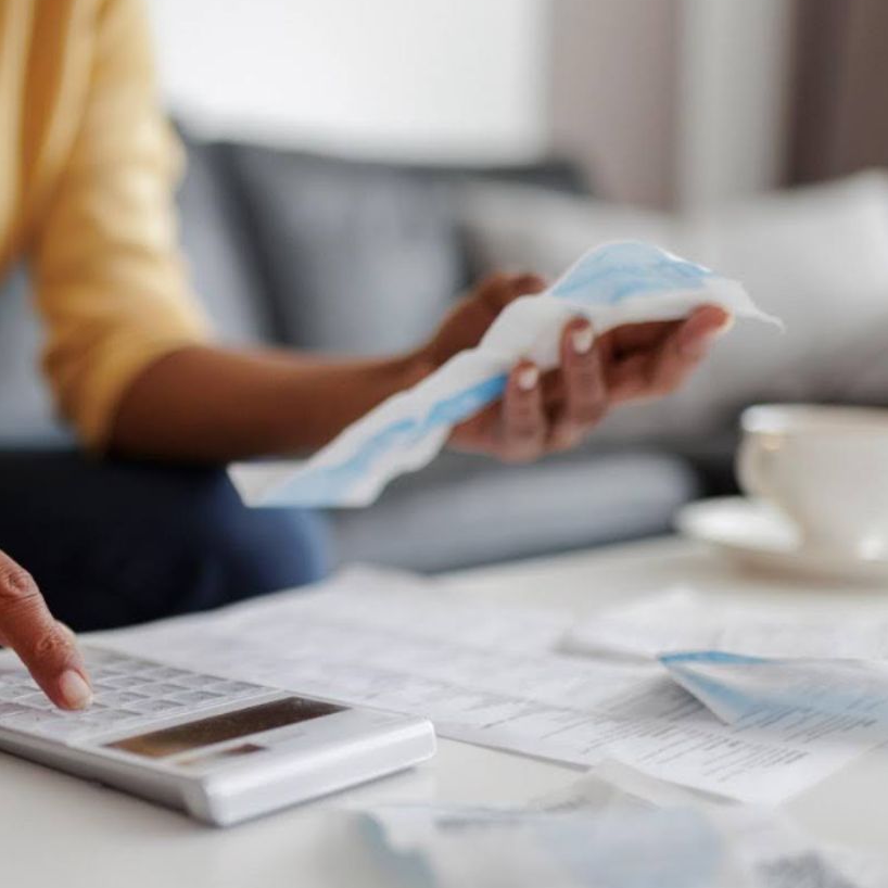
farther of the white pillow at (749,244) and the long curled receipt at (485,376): the white pillow
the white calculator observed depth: 63.8 centimeters
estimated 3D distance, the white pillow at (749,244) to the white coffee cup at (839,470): 103.9 centimeters
